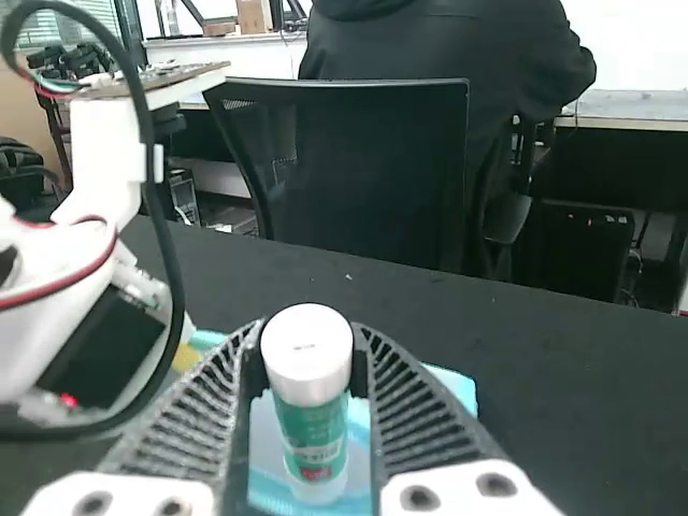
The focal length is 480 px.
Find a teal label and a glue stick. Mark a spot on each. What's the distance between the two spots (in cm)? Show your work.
Teal label: pixel (314, 430), depth ≈ 12.7 cm
Glue stick: pixel (306, 341), depth ≈ 11.8 cm
Gap across the image ≈ 2.5 cm
Depth gap = 12.7 − 11.8 = 0.9 cm
Total distance = √(gap across the image² + depth gap²) = √(2.5² + 0.9²) = 2.7 cm
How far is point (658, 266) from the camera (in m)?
1.68
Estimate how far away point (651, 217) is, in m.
1.62
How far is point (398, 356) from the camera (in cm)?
11.2
